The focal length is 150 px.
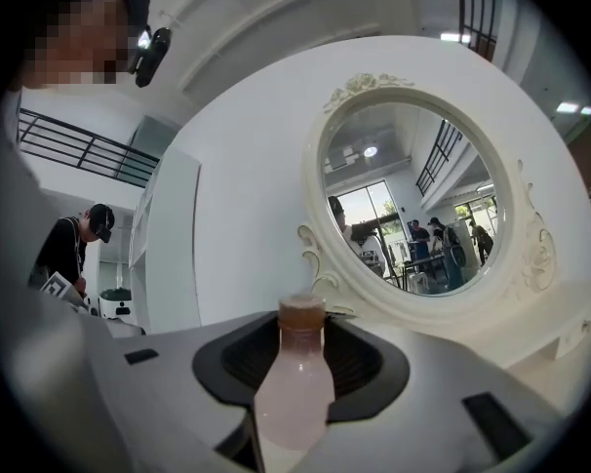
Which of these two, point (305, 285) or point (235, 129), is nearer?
point (305, 285)

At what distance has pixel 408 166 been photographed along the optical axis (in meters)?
0.297

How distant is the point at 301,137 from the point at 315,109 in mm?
141

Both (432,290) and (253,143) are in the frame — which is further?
(253,143)

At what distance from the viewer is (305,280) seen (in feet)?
1.288

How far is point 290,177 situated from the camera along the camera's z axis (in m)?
0.468

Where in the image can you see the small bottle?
(293, 380)

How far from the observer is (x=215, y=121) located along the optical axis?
97.9 centimetres

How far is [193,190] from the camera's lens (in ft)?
2.687

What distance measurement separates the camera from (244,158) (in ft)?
2.037

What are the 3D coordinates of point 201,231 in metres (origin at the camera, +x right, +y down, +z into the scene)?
(-0.506, -0.027, 0.721)

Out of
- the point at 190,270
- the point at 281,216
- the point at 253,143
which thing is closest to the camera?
the point at 281,216

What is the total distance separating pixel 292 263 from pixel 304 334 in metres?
0.333

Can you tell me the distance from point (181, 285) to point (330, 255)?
2.477ft

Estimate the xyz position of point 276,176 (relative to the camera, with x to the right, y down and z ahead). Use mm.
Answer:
(-68, -214, 500)

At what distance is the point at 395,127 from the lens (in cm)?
31.9

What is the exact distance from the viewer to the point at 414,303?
212 mm

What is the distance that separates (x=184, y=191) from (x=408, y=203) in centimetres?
106.7
